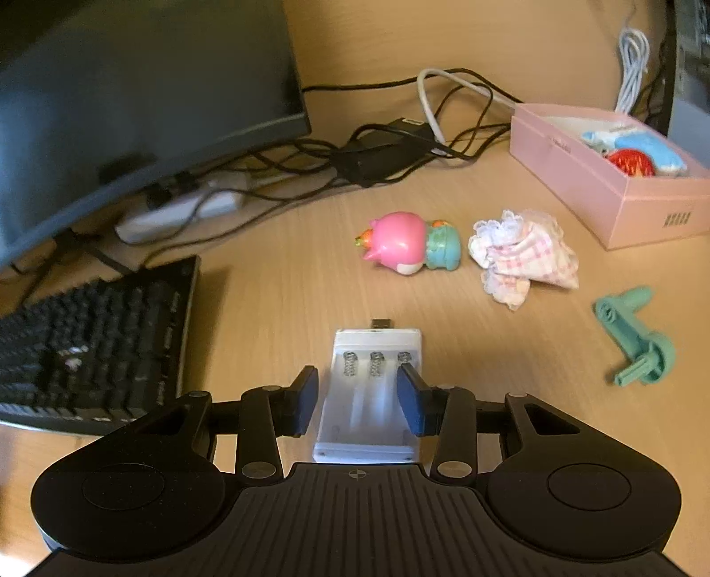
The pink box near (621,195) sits 0.182 m from the camera.
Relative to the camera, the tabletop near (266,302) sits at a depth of 0.237 m.
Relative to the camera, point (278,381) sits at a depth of 0.189 m.
